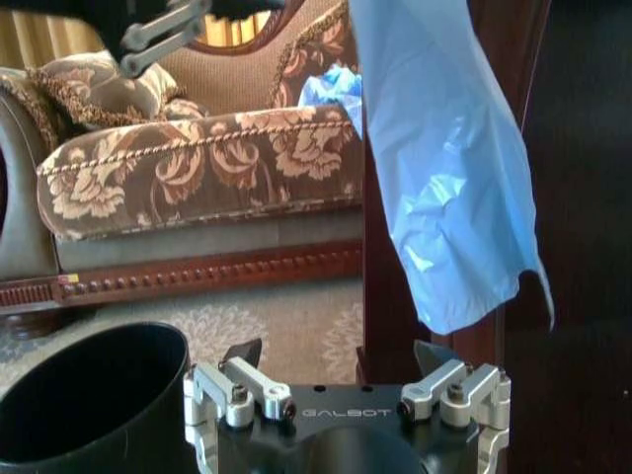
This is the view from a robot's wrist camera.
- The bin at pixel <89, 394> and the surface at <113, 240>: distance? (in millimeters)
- 553 millimetres
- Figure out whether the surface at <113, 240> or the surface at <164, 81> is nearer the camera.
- the surface at <113, 240>
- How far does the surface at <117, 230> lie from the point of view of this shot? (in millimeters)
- 890 millimetres
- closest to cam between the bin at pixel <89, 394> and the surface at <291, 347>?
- the bin at pixel <89, 394>
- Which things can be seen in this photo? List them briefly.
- Sofa, cushions, blue plastic bags, black bin, carpet, robot grippers
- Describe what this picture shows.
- A robot's gripper is in front of a patterned brown sofa, with a thin blue plastic sheet or bag hanging down on the right and a black bin at the lower left.
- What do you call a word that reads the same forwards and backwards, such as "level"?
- It is called a palindrome.
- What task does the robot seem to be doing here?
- It seems to be handling a plastic bag, perhaps to line the bin.
